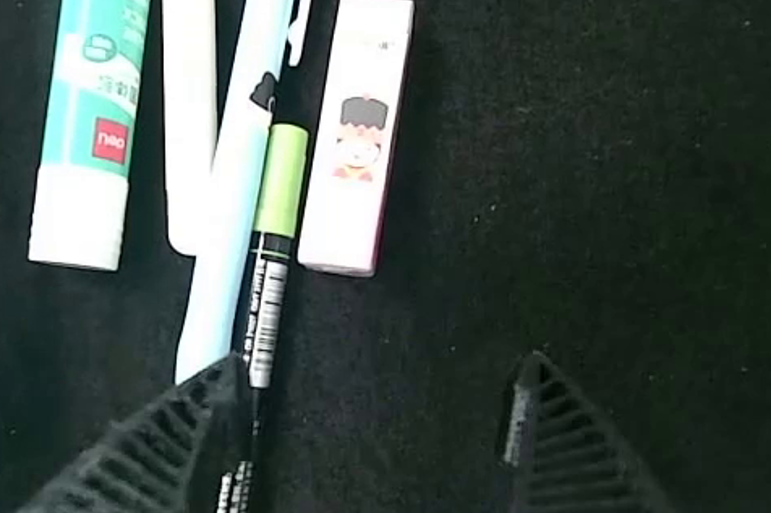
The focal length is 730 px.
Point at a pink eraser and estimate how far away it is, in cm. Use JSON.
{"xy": [357, 130], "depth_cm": 15.6}
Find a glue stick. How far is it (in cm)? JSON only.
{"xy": [94, 109], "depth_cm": 16.5}
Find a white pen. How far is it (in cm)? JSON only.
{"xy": [187, 65], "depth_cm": 17.1}
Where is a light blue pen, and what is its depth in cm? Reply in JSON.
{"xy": [248, 149], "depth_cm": 16.3}
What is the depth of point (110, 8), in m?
0.17
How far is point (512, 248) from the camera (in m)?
0.16
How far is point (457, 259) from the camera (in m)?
0.17
